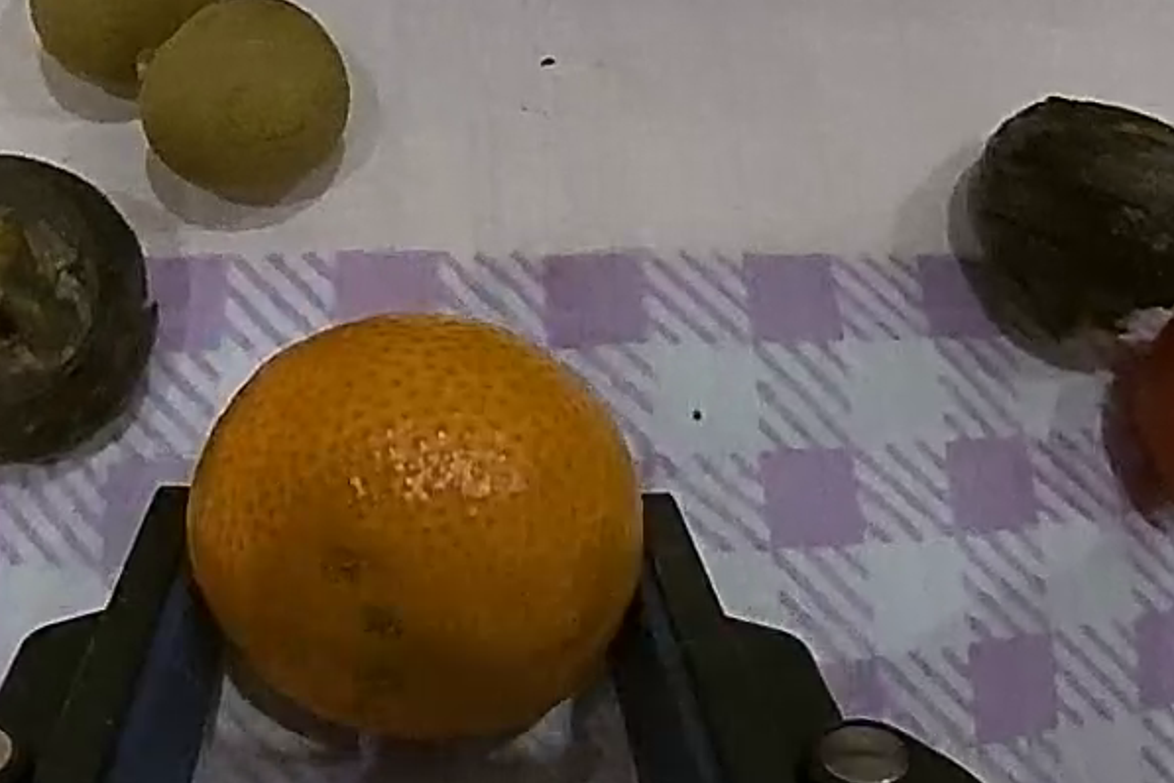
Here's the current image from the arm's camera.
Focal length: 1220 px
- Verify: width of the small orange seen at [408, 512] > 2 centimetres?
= yes
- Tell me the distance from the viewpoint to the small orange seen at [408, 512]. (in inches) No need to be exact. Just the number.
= 4
